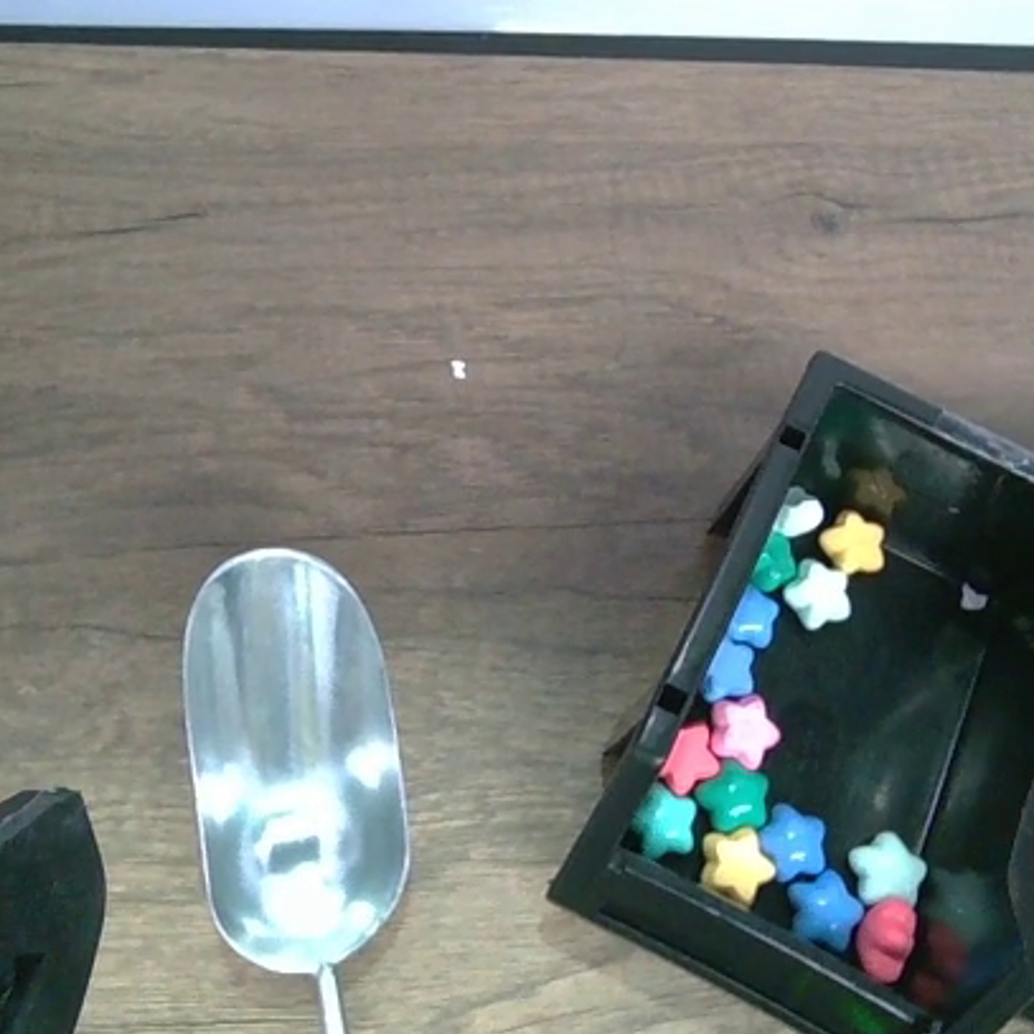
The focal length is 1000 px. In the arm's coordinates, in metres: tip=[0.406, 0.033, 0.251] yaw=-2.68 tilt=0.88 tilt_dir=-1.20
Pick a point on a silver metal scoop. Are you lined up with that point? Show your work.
Silver metal scoop: at (290, 705)
Going straight down, the gripper lands at: (478, 919)
Error right in the picture ~ -0.057 m
Error up in the picture ~ 0.056 m
Picture right, in the arm's axes = (cos(yaw), sin(yaw)) = (cos(-2.68), sin(-2.68)) = (-0.895, -0.445)
Picture up, in the arm's axes = (-sin(yaw), cos(yaw)) = (0.445, -0.895)
Move = error right * picture right + error up * picture up = -0.057 * (-0.895, -0.445) + 0.056 * (0.445, -0.895) = (0.076, -0.025) m
New position = tip + move = (0.406, 0.033) + (0.076, -0.025) = (0.482, 0.008) m
Distance to move = sqrt(0.076**2 + (-0.025)**2) = 0.080 m
Lined up (within 0.02 m)? 0.080 >= 0.02, so no
